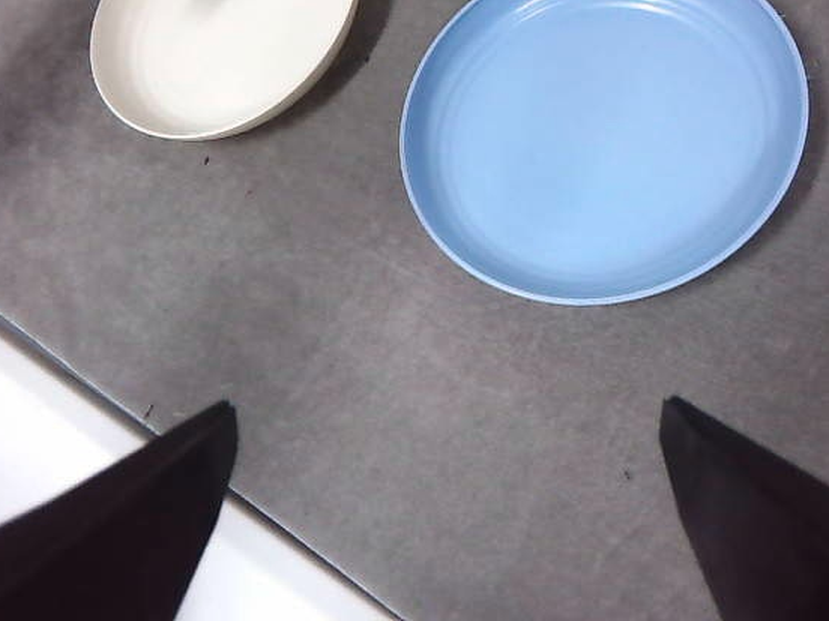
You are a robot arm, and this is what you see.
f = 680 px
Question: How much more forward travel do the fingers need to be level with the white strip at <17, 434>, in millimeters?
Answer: 239mm

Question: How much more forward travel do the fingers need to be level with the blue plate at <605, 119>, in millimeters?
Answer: 257mm

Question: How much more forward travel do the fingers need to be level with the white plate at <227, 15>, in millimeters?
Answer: 384mm

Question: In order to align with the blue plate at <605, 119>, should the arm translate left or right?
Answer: Right

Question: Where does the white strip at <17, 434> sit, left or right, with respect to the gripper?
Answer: Left

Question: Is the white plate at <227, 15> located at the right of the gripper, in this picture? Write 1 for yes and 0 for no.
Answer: 0

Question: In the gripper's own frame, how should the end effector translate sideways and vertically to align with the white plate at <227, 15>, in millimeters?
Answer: 149mm left and 59mm up

